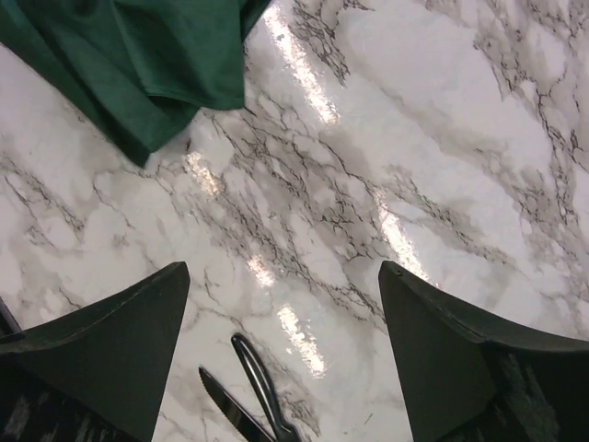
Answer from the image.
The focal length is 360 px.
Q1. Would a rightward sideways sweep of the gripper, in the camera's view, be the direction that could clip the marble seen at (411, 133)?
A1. Yes.

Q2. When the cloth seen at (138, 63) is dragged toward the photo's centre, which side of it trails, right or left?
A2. Left.

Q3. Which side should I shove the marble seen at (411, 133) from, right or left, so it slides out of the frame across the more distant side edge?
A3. Right.

